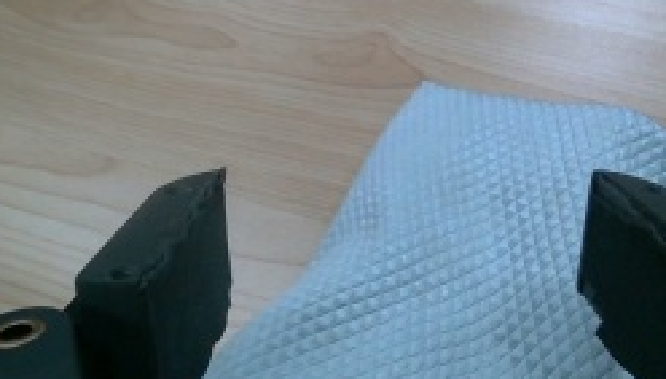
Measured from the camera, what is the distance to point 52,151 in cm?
18.1

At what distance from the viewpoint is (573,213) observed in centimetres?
11.5

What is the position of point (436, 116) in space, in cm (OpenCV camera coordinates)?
(2.9, -2.0, 16.0)

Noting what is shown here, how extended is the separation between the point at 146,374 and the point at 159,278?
0.036 feet

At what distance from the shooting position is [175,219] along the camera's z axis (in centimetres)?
8.1

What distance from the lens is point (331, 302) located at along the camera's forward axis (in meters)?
0.107

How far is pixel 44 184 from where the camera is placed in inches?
6.89

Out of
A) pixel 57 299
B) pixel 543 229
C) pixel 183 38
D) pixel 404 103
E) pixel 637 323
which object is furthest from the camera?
pixel 183 38

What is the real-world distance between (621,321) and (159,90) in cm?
15.6

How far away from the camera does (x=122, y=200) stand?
170 mm

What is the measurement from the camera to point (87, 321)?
67 millimetres

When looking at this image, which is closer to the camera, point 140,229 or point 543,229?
point 140,229

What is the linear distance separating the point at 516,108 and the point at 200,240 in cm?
9.6

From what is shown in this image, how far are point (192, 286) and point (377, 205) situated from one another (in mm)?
63

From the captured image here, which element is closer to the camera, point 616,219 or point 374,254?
point 616,219

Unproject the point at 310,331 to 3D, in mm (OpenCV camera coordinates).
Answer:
(-4, 25, 103)

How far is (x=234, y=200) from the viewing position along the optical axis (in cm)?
16.7

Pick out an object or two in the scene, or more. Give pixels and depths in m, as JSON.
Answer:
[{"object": "cloth", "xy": [490, 299], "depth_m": 0.107}]
